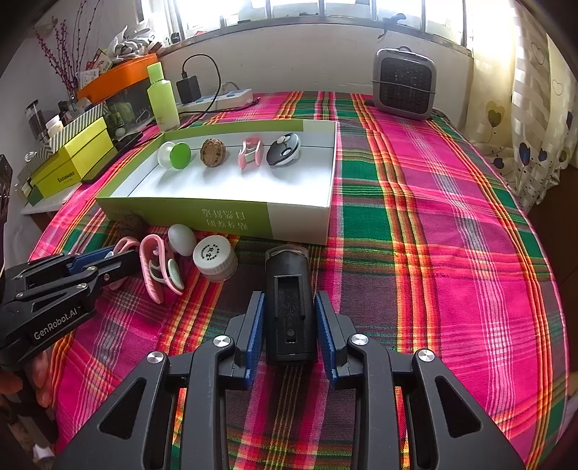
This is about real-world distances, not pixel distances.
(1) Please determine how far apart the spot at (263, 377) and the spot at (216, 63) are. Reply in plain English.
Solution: In the real scene, the spot at (263, 377) and the spot at (216, 63) are separated by 732 mm, point to point.
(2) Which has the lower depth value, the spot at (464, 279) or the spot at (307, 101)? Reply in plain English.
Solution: Between the spot at (464, 279) and the spot at (307, 101), the one closer to the camera is the spot at (464, 279).
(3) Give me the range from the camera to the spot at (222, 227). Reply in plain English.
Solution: The depth at the spot at (222, 227) is 160 mm.
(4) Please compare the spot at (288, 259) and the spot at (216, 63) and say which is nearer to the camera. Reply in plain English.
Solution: Depth-wise, of the spot at (288, 259) and the spot at (216, 63), the nearer is the spot at (288, 259).
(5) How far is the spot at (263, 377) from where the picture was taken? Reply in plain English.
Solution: Measured from the camera, the spot at (263, 377) is 103 mm away.
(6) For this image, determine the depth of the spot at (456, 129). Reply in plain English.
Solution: From the viewpoint of this photo, the spot at (456, 129) is 316 mm away.
